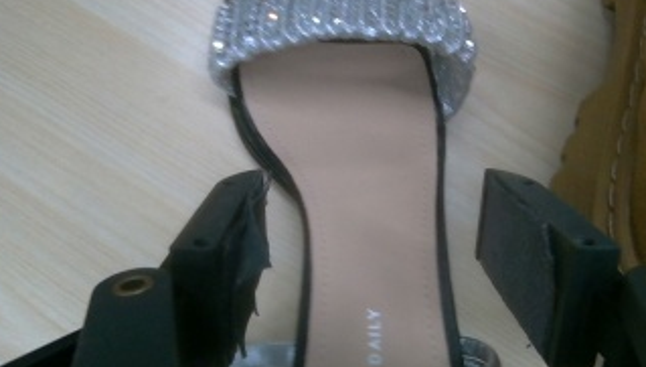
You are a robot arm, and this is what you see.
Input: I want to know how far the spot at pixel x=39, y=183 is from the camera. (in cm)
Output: 18.9
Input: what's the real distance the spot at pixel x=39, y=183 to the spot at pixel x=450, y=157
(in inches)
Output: 6.9
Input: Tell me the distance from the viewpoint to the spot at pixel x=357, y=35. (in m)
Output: 0.153
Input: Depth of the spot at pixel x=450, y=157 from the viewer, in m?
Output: 0.186
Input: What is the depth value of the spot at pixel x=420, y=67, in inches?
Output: 6.9
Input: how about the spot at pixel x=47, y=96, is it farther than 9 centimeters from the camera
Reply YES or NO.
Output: YES
